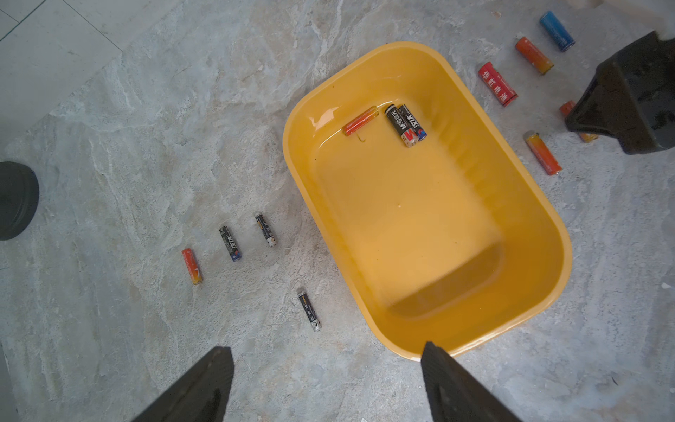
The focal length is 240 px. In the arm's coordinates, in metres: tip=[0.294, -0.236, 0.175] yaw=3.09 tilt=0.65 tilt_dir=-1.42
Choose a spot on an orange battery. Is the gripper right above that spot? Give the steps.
Orange battery: at (526, 47)
Going straight down, the gripper lands at: (353, 294)
Error right in the picture ≈ 0.189 m
Error up in the picture ≈ 0.239 m
Picture right, in the arm's axes = (cos(yaw), sin(yaw)) = (cos(3.09), sin(3.09)) = (-0.999, 0.052)
Picture up, in the arm's axes = (-sin(yaw), cos(yaw)) = (-0.052, -0.999)
Move = error right · picture right + error up · picture up = 0.189 · (-0.999, 0.052) + 0.239 · (-0.052, -0.999) = (-0.201, -0.229) m
Goal = tip + move = (0.294, -0.236) + (-0.201, -0.229) = (0.093, -0.465) m
Distance to move = √((-0.201)² + (-0.229)²) = 0.305 m
Lined up (within 0.02 m)? 0.305 ≥ 0.02, so no
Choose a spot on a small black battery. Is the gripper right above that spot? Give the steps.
Small black battery: at (228, 239)
Going straight down, the gripper lands at: (353, 294)
Error right in the picture ≈ -0.145 m
Error up in the picture ≈ 0.058 m
Picture right, in the arm's axes = (cos(yaw), sin(yaw)) = (cos(3.09), sin(3.09)) = (-0.999, 0.052)
Picture up, in the arm's axes = (-sin(yaw), cos(yaw)) = (-0.052, -0.999)
Move = error right · picture right + error up · picture up = -0.145 · (-0.999, 0.052) + 0.058 · (-0.052, -0.999) = (0.142, -0.065) m
Goal = tip + move = (0.294, -0.236) + (0.142, -0.065) = (0.436, -0.301) m
Distance to move = √(0.142² + (-0.065)²) = 0.156 m
Lined up (within 0.02 m)? 0.156 ≥ 0.02, so no
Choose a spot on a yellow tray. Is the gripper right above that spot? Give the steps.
Yellow tray: at (446, 236)
Going straight down, the gripper lands at: (353, 294)
Error right in the picture ≈ 0.098 m
Error up in the picture ≈ 0.056 m
Picture right, in the arm's axes = (cos(yaw), sin(yaw)) = (cos(3.09), sin(3.09)) = (-0.999, 0.052)
Picture up, in the arm's axes = (-sin(yaw), cos(yaw)) = (-0.052, -0.999)
Move = error right · picture right + error up · picture up = 0.098 · (-0.999, 0.052) + 0.056 · (-0.052, -0.999) = (-0.101, -0.051) m
Goal = tip + move = (0.294, -0.236) + (-0.101, -0.051) = (0.193, -0.287) m
Distance to move = √((-0.101)² + (-0.051)²) = 0.113 m
Lined up (within 0.02 m)? 0.113 ≥ 0.02, so no
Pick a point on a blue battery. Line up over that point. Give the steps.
Blue battery: at (549, 21)
Going straight down, the gripper lands at: (353, 294)
Error right in the picture ≈ 0.215 m
Error up in the picture ≈ 0.265 m
Picture right, in the arm's axes = (cos(yaw), sin(yaw)) = (cos(3.09), sin(3.09)) = (-0.999, 0.052)
Picture up, in the arm's axes = (-sin(yaw), cos(yaw)) = (-0.052, -0.999)
Move = error right · picture right + error up · picture up = 0.215 · (-0.999, 0.052) + 0.265 · (-0.052, -0.999) = (-0.229, -0.254) m
Goal = tip + move = (0.294, -0.236) + (-0.229, -0.254) = (0.065, -0.490) m
Distance to move = √((-0.229)² + (-0.254)²) = 0.342 m
Lined up to begin with (within 0.02 m)? 0.342 ≥ 0.02, so no
